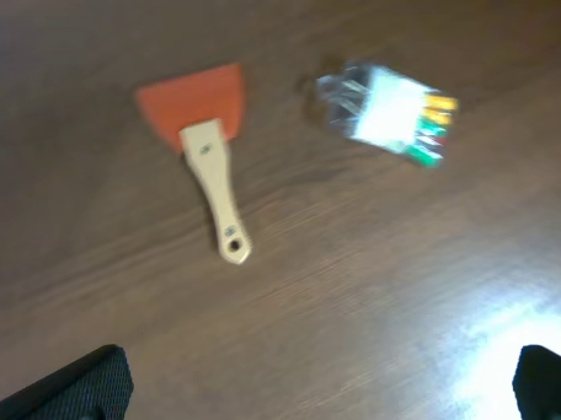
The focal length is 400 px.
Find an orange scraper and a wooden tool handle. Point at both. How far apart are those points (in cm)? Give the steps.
Orange scraper: at (192, 103), depth: about 37.0 cm
Wooden tool handle: at (206, 149), depth: about 35.5 cm
Offset across the image: about 4.8 cm
Depth offset = 37.0 - 35.5 = 1.5 cm
Total distance = sqrt(offset across the image^2 + depth offset^2) = sqrt(4.8^2 + 1.5^2) = 5.0 cm
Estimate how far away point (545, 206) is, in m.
0.39
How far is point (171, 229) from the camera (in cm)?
36.2
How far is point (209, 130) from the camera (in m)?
0.36
